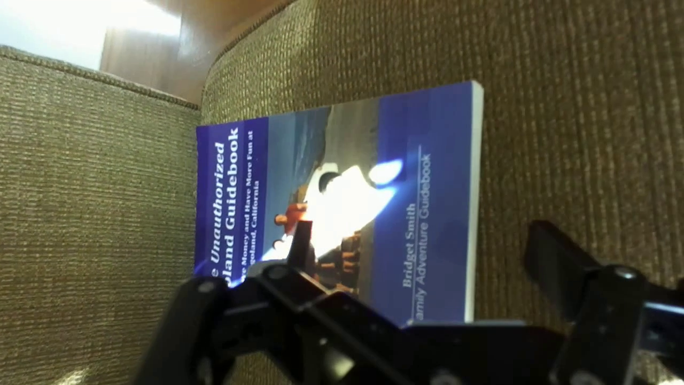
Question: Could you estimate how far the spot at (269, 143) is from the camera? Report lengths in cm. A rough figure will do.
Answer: 27 cm

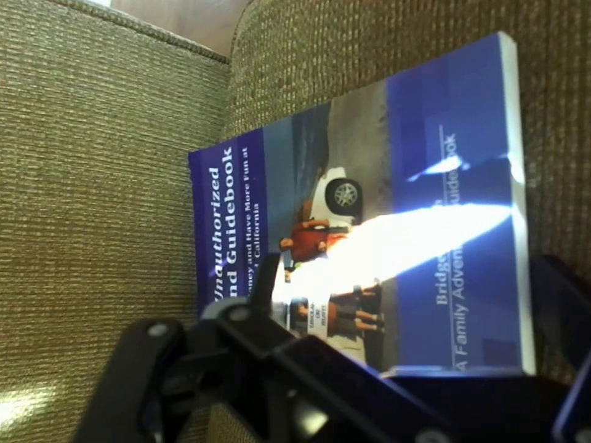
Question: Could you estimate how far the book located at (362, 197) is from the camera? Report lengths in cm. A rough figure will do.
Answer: 20 cm

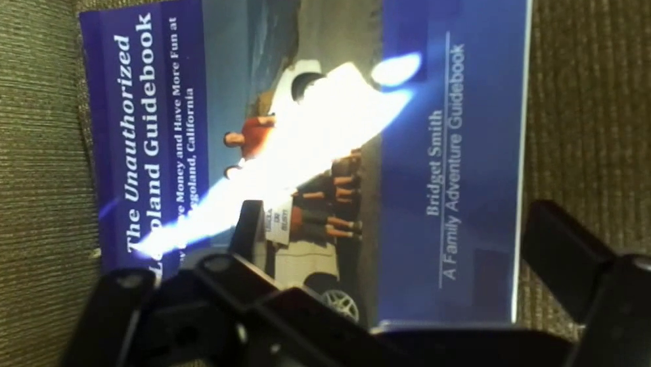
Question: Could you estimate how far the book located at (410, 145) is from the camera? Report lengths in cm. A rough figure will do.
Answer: 19 cm

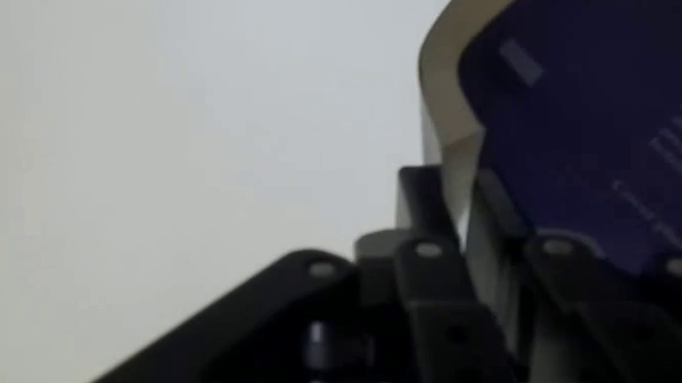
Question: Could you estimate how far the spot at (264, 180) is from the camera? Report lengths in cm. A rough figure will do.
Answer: 57 cm

